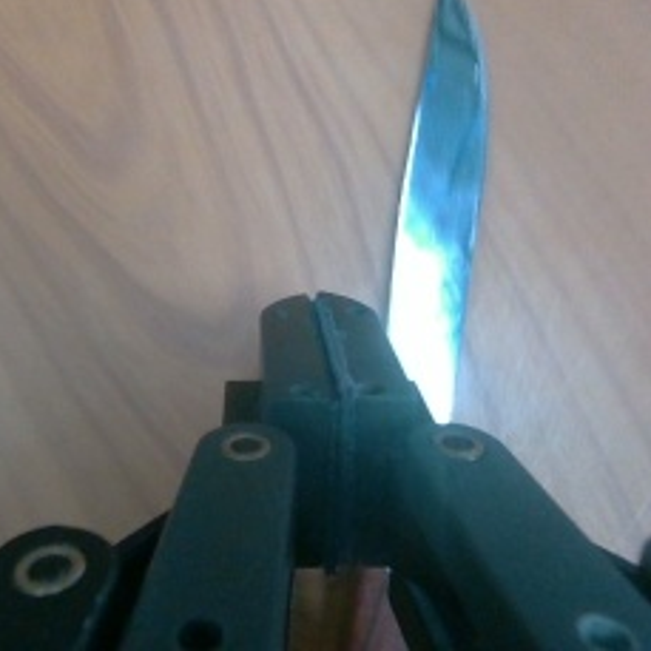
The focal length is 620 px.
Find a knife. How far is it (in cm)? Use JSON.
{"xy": [444, 154], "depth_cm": 12.8}
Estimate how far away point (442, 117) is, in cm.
12.9
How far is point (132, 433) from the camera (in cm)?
12.3
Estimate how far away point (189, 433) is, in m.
0.12
